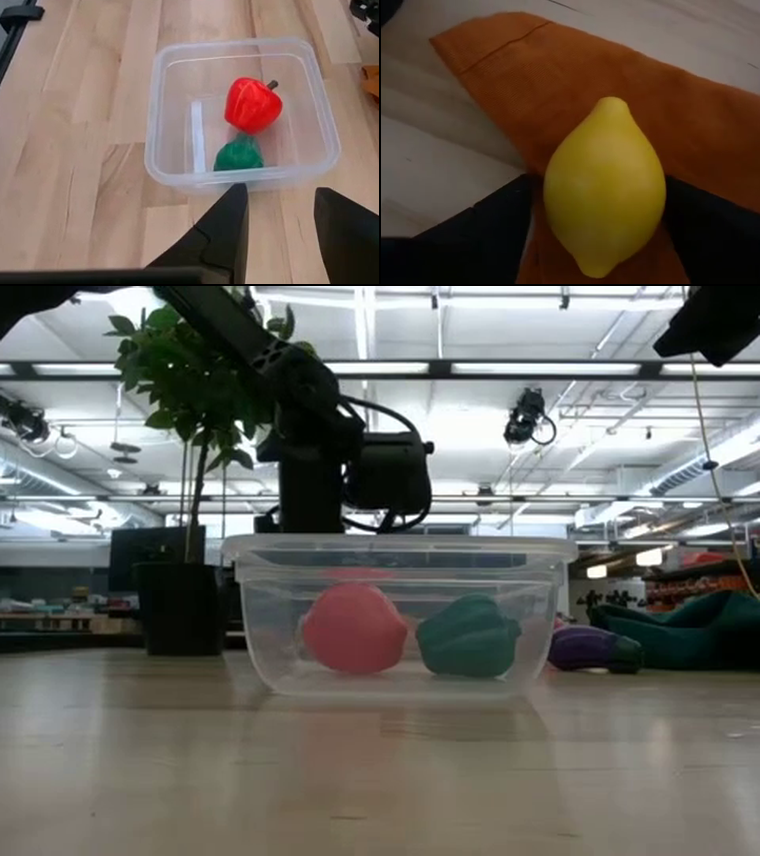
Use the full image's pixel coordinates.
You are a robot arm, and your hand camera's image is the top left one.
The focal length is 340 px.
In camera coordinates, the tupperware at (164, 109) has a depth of 350 mm.
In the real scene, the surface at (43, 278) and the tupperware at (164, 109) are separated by 316 mm, point to point.
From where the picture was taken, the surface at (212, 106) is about 408 mm away.
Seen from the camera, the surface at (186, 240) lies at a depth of 71 mm.
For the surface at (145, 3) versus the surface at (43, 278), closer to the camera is the surface at (43, 278).
